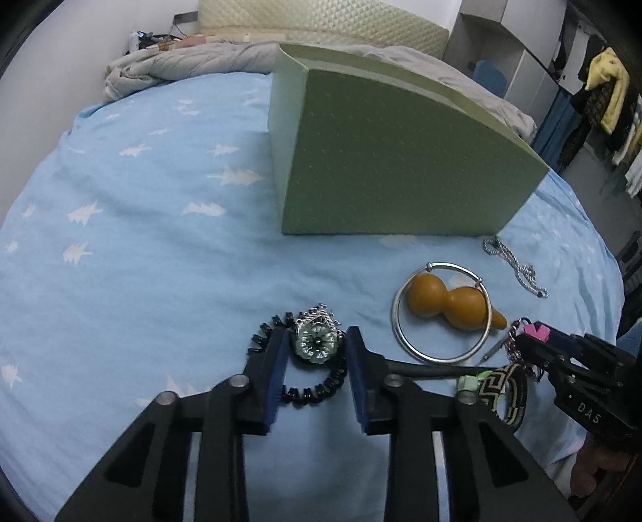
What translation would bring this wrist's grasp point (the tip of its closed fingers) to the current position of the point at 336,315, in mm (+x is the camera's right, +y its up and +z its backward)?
(12, 8, -9)

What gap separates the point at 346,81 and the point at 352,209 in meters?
0.084

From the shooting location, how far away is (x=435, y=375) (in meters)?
0.124

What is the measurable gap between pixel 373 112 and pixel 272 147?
0.454ft

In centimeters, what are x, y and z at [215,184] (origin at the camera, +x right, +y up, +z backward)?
(-8.5, 7.2, -18.9)

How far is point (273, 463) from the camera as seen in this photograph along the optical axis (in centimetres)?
8.7

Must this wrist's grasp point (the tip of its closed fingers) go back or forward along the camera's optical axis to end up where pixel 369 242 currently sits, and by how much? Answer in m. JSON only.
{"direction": "forward", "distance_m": 0.046}

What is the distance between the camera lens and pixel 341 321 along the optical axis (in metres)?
0.138

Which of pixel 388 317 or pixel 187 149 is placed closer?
pixel 388 317

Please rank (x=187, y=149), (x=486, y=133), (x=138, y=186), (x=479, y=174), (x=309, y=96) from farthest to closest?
(x=187, y=149)
(x=138, y=186)
(x=479, y=174)
(x=486, y=133)
(x=309, y=96)

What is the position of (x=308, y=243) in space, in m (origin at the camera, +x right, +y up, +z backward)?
(-0.005, 0.017, -0.166)

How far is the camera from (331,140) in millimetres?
112

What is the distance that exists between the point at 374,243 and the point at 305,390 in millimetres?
112

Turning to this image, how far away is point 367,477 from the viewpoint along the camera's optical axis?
0.088m

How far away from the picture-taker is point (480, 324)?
0.131 metres

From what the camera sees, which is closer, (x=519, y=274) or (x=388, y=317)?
(x=388, y=317)

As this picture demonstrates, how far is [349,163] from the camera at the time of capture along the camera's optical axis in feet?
0.417

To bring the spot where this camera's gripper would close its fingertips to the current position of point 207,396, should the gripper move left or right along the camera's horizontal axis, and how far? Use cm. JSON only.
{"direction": "left", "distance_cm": 3.8}

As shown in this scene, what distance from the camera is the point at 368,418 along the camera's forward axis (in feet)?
0.215

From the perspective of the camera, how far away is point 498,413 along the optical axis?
10.8cm

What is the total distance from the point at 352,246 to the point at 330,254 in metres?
0.018

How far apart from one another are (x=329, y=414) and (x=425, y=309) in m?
0.081

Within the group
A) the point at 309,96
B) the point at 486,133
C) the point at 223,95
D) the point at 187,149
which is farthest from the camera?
the point at 223,95

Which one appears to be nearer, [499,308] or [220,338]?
[220,338]

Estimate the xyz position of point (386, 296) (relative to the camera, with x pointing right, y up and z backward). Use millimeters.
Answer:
(45, -17, -153)

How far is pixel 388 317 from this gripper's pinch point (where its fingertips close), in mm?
48

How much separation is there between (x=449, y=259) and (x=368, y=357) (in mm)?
133
